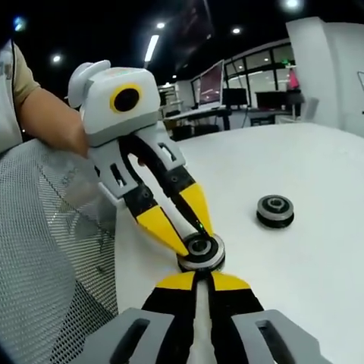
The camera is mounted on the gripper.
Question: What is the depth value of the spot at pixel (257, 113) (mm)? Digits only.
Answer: 1759

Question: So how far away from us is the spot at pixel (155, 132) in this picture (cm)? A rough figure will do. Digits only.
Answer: 15

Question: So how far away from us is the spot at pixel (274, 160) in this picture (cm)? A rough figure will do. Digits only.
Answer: 30

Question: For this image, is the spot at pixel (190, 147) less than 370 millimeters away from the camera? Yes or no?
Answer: No

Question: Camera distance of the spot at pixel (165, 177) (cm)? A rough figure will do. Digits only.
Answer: 14

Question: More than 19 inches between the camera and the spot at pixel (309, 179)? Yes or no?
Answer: No

